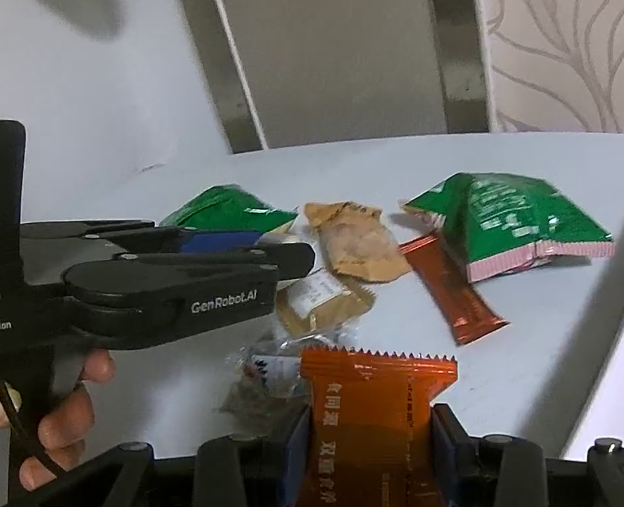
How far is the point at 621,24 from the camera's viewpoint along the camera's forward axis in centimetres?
48.9

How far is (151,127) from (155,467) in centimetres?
84.6

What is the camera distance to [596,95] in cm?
56.1

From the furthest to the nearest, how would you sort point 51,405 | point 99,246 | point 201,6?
point 201,6
point 99,246
point 51,405

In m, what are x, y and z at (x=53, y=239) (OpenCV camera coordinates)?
(-0.121, -0.009, 0.211)

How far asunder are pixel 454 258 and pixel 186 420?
22.1 cm

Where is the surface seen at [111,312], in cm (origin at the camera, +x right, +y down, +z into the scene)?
(-6.4, 1.8, 15.0)

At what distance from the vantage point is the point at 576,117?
59.2 cm

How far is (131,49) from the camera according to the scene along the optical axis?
0.76 metres

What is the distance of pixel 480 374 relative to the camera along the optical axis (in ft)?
0.93

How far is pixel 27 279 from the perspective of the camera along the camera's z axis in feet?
0.50

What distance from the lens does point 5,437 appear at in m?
0.16

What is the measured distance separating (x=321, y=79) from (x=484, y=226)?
1.370 feet

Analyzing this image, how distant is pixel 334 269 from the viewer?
357mm

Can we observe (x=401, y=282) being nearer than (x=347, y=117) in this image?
Yes

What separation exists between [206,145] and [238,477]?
2.648 ft

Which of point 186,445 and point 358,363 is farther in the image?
point 186,445

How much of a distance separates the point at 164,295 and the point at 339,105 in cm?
54.9

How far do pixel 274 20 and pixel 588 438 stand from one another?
0.60m

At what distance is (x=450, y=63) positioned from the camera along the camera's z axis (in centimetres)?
56.1

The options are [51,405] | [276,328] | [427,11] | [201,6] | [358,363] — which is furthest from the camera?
[201,6]

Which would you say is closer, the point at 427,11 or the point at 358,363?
the point at 358,363

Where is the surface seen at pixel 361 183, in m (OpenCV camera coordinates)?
(0.049, -0.072, 0.504)
